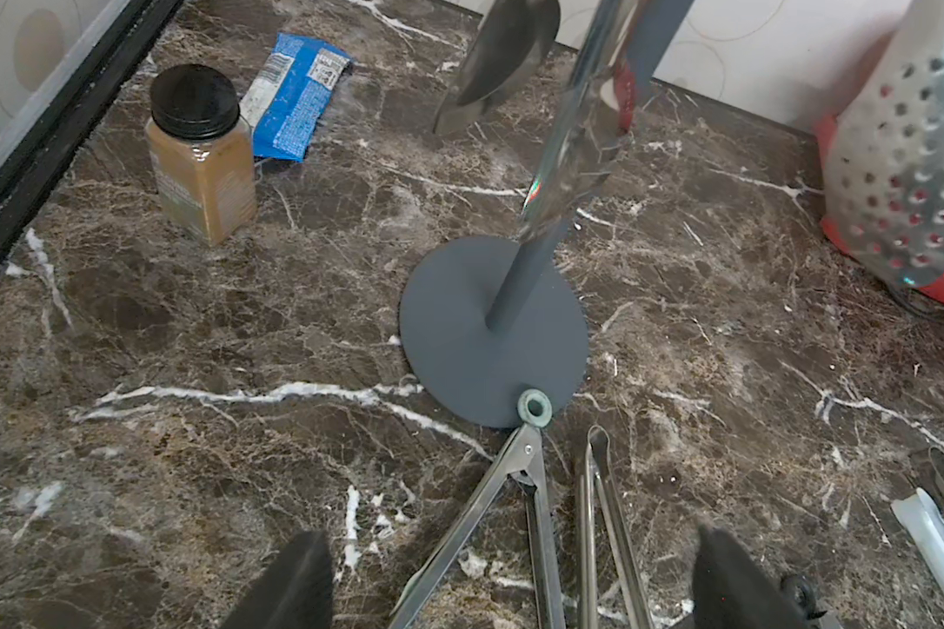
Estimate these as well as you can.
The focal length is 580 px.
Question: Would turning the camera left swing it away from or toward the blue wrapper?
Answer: toward

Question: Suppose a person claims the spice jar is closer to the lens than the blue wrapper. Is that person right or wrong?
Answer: right

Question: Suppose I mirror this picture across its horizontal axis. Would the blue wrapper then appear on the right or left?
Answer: left

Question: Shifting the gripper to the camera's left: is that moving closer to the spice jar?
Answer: yes

